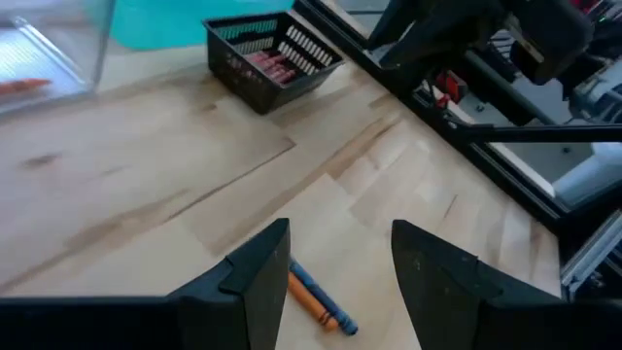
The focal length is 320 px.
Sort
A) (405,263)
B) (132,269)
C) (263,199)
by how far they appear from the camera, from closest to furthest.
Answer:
(405,263) → (132,269) → (263,199)

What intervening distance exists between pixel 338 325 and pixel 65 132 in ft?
0.82

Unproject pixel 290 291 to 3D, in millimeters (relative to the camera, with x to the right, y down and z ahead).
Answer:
(-18, 85, 235)

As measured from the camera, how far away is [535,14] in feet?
0.61

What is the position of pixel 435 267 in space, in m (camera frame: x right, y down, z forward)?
(0.029, 0.022, 0.075)

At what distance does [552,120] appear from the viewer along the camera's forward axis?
2.343 ft

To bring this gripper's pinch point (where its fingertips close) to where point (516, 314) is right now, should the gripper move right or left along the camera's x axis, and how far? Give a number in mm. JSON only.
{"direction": "right", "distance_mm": 23}

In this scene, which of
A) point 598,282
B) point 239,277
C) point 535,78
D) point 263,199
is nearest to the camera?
point 239,277

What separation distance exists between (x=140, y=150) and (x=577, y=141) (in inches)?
21.02

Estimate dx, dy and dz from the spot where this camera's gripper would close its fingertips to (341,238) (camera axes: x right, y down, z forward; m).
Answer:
(0.016, 0.037, 0.182)

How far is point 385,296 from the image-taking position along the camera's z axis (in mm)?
274

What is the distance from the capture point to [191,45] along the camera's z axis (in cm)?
36.6

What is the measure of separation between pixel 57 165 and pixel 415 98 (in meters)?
0.49

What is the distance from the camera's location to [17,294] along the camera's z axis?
0.17 m

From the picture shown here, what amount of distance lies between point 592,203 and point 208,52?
0.56 m

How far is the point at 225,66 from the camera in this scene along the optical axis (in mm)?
328

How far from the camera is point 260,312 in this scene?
6.8cm

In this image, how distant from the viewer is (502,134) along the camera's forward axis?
47.8 cm

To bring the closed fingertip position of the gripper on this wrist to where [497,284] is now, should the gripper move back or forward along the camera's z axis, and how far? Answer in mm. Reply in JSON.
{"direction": "back", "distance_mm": 46}

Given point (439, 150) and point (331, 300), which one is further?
point (439, 150)

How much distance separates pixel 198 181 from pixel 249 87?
0.12 meters

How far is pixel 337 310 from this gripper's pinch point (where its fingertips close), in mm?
153

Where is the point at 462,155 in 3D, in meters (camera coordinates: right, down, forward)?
(0.248, -0.038, 0.525)

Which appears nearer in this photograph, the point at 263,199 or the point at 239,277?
the point at 239,277

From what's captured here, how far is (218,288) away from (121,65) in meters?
0.32

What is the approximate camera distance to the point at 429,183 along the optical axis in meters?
0.42

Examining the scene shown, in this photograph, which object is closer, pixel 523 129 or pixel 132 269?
pixel 132 269
